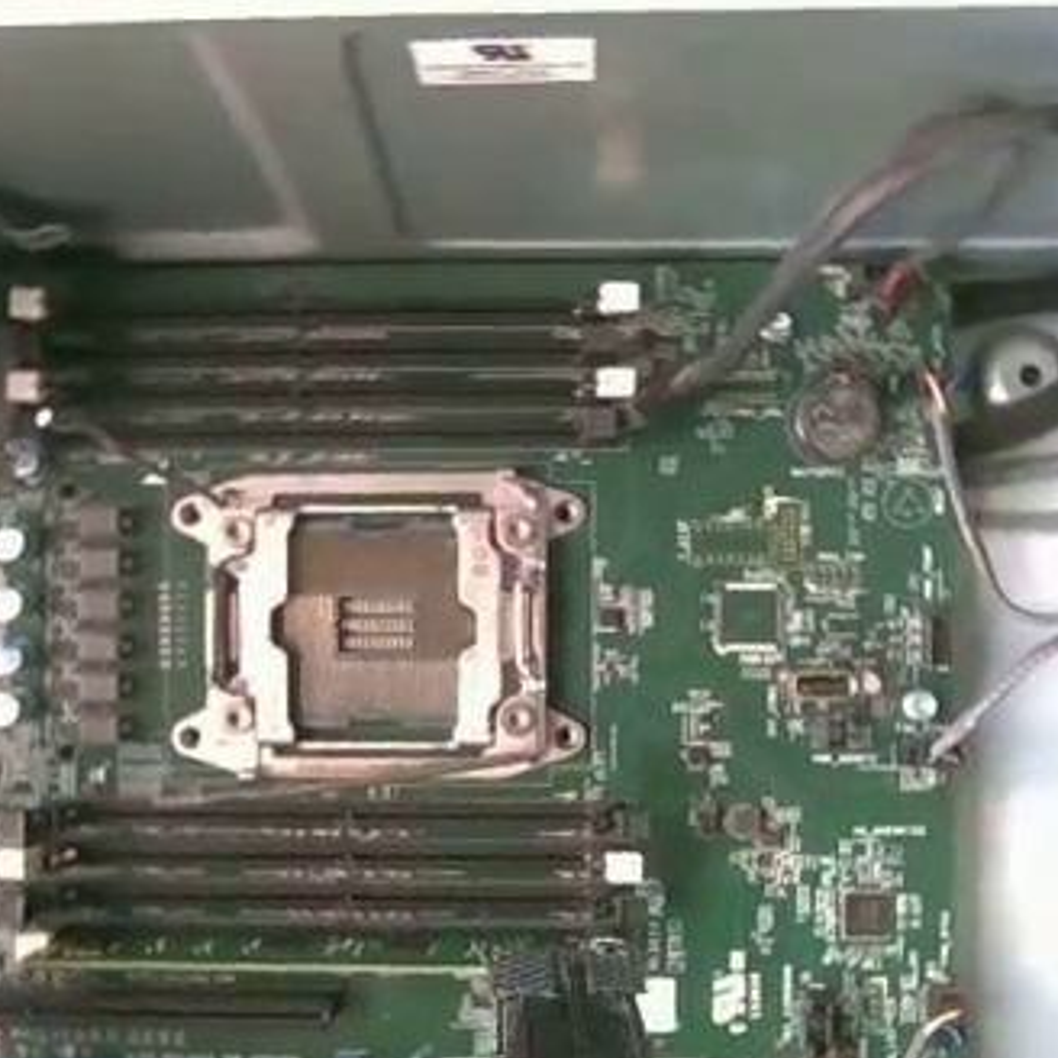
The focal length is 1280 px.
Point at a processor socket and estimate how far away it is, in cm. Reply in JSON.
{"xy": [375, 601], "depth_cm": 31.8}
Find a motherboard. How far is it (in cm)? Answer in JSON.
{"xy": [324, 656], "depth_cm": 31.7}
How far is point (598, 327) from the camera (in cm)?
30.5
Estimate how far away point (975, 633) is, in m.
0.321
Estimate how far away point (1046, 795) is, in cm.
32.7
